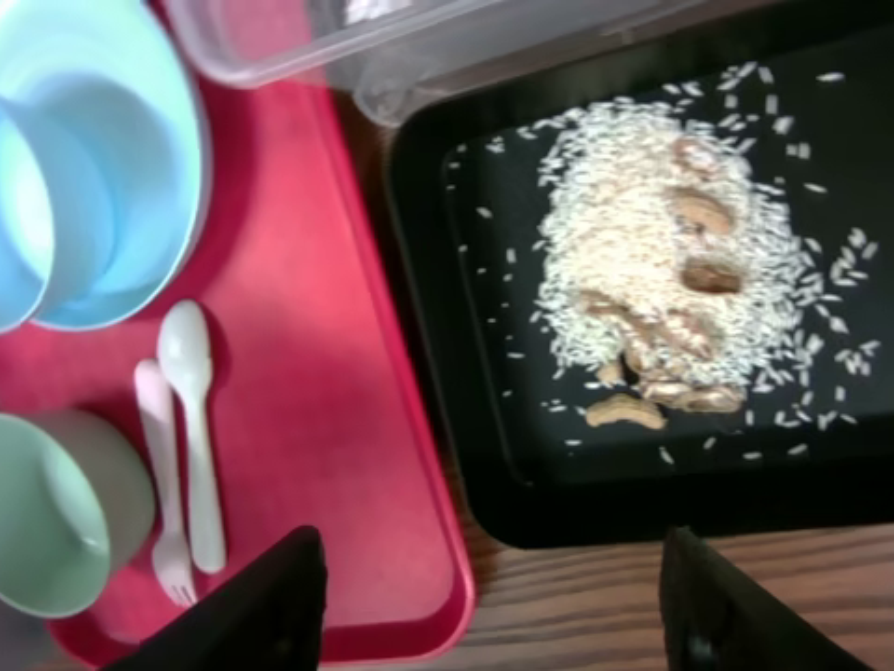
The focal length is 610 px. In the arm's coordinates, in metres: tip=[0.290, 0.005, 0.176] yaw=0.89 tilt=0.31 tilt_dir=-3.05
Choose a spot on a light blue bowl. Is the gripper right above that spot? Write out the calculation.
Light blue bowl: pixel (6, 198)
Where the gripper would land: (583, 331)
Error right in the image ≈ -0.316 m
Error up in the image ≈ 0.058 m
Image right, in the arm's axes = (cos(yaw), sin(yaw)) = (cos(0.89), sin(0.89)) = (0.629, 0.777)
Image up, in the arm's axes = (-sin(yaw), cos(yaw)) = (-0.777, 0.629)
Move = error right * image right + error up * image up = -0.316 * (0.629, 0.777) + 0.058 * (-0.777, 0.629) = (-0.244, -0.209) m
New position = tip + move = (0.290, 0.005) + (-0.244, -0.209) = (0.046, -0.204) m
Length of the move = sqrt((-0.244)^2 + (-0.209)^2) = 0.321 m
Lined up (within 0.02 m)? 0.321 >= 0.02, so no
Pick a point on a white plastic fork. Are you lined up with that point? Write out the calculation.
White plastic fork: pixel (155, 399)
Where the gripper would land: (583, 331)
Error right in the image ≈ -0.231 m
Error up in the image ≈ -0.050 m
Image right, in the arm's axes = (cos(yaw), sin(yaw)) = (cos(0.89), sin(0.89)) = (0.629, 0.777)
Image up, in the arm's axes = (-sin(yaw), cos(yaw)) = (-0.777, 0.629)
Move = error right * image right + error up * image up = -0.231 * (0.629, 0.777) + (-0.050) * (-0.777, 0.629) = (-0.106, -0.211) m
New position = tip + move = (0.290, 0.005) + (-0.106, -0.211) = (0.184, -0.206) m
Length of the move = sqrt((-0.106)^2 + (-0.211)^2) = 0.236 m
Lined up (within 0.02 m)? 0.236 >= 0.02, so no
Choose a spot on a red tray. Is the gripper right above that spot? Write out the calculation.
Red tray: pixel (321, 437)
Where the gripper would land: (583, 331)
Error right in the image ≈ -0.134 m
Error up in the image ≈ -0.065 m
Image right, in the arm's axes = (cos(yaw), sin(yaw)) = (cos(0.89), sin(0.89)) = (0.629, 0.777)
Image up, in the arm's axes = (-sin(yaw), cos(yaw)) = (-0.777, 0.629)
Move = error right * image right + error up * image up = -0.134 * (0.629, 0.777) + (-0.065) * (-0.777, 0.629) = (-0.034, -0.145) m
New position = tip + move = (0.290, 0.005) + (-0.034, -0.145) = (0.256, -0.140) m
Length of the move = sqrt((-0.034)^2 + (-0.145)^2) = 0.149 m
Lined up (within 0.02 m)? 0.149 >= 0.02, so no
